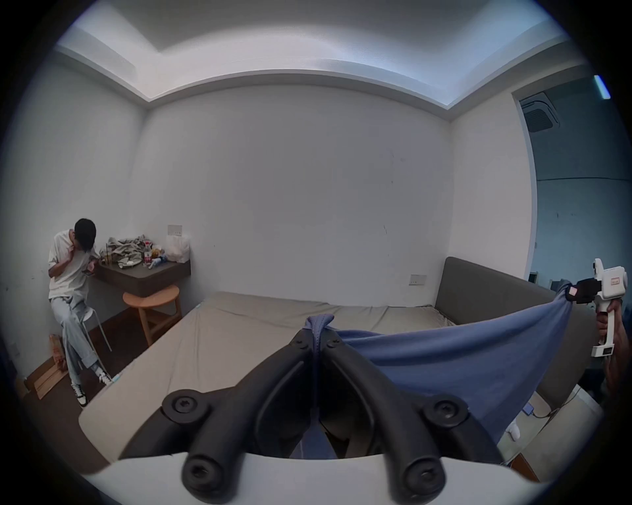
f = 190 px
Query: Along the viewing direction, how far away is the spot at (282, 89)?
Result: It's 1.200 meters away.
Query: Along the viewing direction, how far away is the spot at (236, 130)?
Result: It's 1.252 meters away.
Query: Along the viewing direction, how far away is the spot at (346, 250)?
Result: It's 1.434 meters away.
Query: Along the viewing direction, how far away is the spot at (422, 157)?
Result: It's 1.319 meters away.
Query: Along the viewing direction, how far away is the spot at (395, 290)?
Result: It's 1.503 meters away.
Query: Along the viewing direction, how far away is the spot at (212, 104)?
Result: It's 1.189 meters away.
